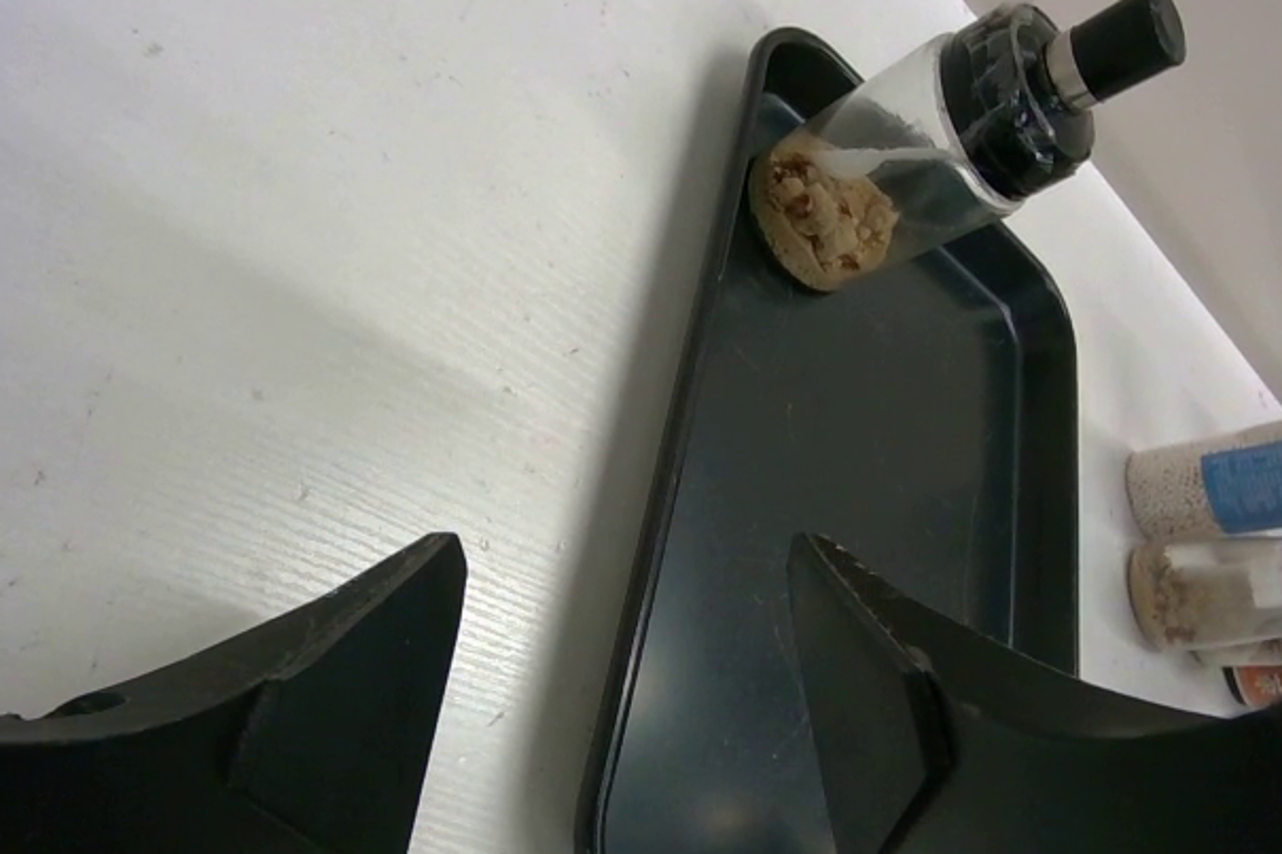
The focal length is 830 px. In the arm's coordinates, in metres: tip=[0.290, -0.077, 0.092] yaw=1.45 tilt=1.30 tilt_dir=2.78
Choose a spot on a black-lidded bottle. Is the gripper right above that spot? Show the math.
Black-lidded bottle: pixel (977, 119)
Where the gripper would land: (429, 606)
Error right in the image ≈ 0.118 m
Error up in the image ≈ 0.147 m
Image right, in the arm's axes = (cos(yaw), sin(yaw)) = (cos(1.45), sin(1.45)) = (0.121, 0.993)
Image up, in the arm's axes = (-sin(yaw), cos(yaw)) = (-0.993, 0.121)
Move = error right × image right + error up × image up = 0.118 × (0.121, 0.993) + 0.147 × (-0.993, 0.121) = (-0.132, 0.135) m
Target = tip + move = (0.290, -0.077) + (-0.132, 0.135) = (0.158, 0.058) m
Length of the move = √((-0.132)² + 0.135²) = 0.189 m
Lined up (within 0.02 m)? 0.189 ≥ 0.02, so no
